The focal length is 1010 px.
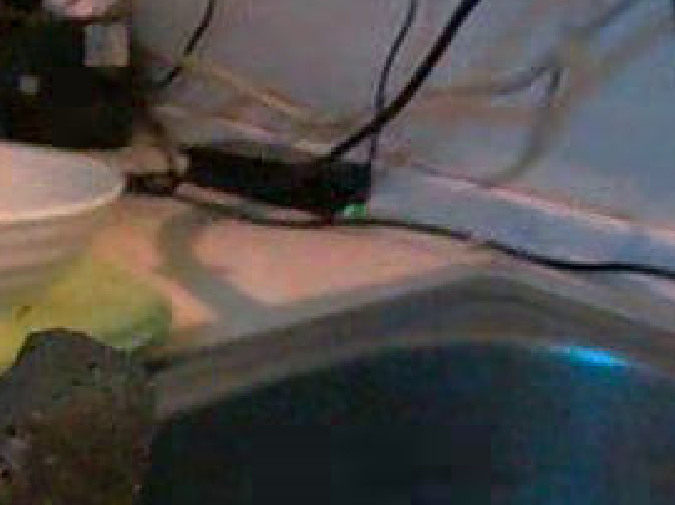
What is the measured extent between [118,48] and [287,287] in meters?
0.38

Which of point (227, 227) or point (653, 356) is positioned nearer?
point (653, 356)

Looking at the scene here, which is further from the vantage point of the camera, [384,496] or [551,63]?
[551,63]

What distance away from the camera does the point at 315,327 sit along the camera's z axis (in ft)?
1.63

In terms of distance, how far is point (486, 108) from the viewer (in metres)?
0.64

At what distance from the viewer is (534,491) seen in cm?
50.3

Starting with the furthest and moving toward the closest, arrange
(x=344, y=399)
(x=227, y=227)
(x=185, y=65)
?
(x=185, y=65) > (x=227, y=227) > (x=344, y=399)

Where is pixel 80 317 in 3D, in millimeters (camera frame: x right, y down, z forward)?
(-112, 29, 449)

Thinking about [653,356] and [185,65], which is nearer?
[653,356]

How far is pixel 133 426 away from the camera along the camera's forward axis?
0.317 ft

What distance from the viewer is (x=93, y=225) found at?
421mm

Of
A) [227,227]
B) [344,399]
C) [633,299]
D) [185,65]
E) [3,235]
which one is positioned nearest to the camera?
[3,235]

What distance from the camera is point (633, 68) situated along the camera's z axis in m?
0.56

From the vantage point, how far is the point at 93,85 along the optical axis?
0.84m

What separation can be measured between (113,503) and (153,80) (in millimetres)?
819

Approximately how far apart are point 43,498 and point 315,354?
39.6 cm

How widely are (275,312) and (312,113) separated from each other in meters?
0.27

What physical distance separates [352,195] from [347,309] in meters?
0.19

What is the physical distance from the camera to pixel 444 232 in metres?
0.65

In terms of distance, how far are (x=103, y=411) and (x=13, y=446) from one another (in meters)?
0.01

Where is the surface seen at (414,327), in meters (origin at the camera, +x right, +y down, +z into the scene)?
(0.040, 0.039, 0.508)

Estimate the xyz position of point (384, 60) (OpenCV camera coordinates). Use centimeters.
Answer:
(3.3, -13.0, 69.3)

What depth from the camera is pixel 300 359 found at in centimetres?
46.4
